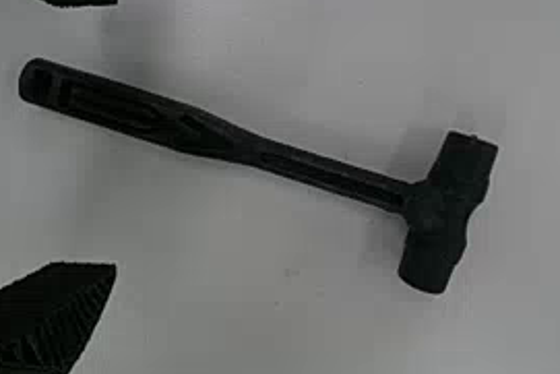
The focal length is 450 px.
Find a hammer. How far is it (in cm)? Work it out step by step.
Position in the image: (437, 203)
Opposite edges: (66, 66), (467, 221)
Apparent span = sqrt((467 - 66)**2 + (221 - 66)**2) = 430 px
True span ~ 18.8 cm
Depth = focal length * true span / apparent span = 450 * 18.8 / 430 = 19.7 cm
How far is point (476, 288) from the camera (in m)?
0.215
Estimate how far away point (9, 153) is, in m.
0.212
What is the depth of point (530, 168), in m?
0.207
